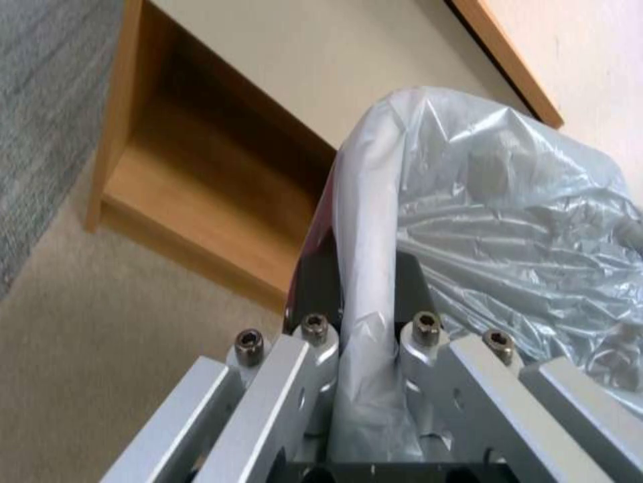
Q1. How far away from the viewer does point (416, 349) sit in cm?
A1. 8.7 centimetres

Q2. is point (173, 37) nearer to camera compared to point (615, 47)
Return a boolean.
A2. True

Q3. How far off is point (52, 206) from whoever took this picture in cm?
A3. 42.3 centimetres

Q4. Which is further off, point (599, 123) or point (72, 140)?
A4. Point (599, 123)

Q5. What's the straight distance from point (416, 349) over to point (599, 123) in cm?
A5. 94.7 centimetres

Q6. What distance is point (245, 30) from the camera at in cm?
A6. 29.0 centimetres

